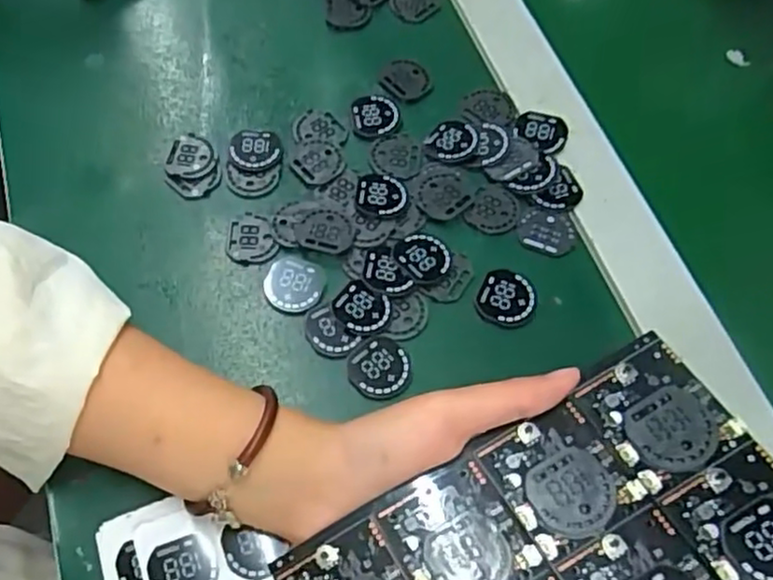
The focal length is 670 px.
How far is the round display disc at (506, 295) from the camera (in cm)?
34.8
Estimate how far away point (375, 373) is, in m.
0.331
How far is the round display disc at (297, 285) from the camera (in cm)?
35.3
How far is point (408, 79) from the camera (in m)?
0.406
